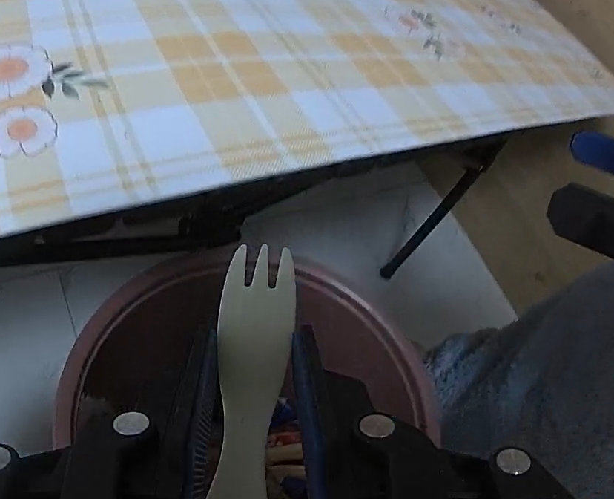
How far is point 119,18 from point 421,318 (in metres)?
0.725

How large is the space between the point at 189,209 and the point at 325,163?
5.9cm

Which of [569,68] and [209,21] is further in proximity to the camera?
[569,68]

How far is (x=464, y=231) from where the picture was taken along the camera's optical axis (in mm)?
963

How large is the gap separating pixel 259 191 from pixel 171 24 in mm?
104

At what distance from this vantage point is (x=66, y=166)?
13.6cm

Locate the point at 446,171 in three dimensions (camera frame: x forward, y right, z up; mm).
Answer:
(981, 314, 168)

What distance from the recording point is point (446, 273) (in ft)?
2.910

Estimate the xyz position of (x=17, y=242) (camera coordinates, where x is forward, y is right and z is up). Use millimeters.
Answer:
(121, -89, 1)

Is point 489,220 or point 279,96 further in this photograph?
point 489,220

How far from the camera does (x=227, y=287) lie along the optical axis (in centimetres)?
14.0

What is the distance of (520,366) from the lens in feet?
1.085

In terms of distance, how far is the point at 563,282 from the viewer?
0.792 metres

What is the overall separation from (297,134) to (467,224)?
2.764 ft

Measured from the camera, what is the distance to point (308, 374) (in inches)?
4.07

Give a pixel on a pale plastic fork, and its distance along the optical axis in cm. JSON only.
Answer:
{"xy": [243, 433], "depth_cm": 11.6}

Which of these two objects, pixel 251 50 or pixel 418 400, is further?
pixel 418 400

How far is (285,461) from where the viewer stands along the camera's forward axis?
343mm
